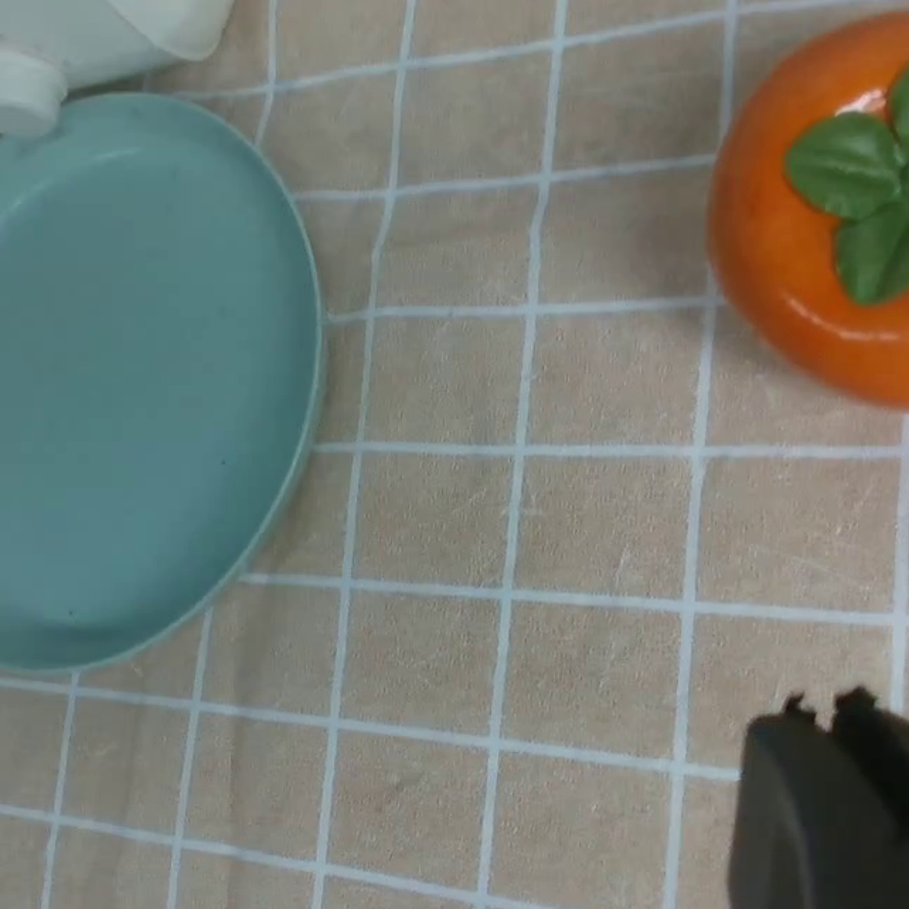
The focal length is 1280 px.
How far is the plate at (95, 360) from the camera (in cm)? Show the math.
True size: about 18.9 cm
Edge pixels: (88, 99), (88, 664)
Size in the image = 664 - 99 = 565 px
Depth = focal length * true size / size in the image = 1280 * 18.9 / 565 = 42.8 cm
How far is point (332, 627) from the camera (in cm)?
37.8
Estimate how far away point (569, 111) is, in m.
0.371
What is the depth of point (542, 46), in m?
0.379
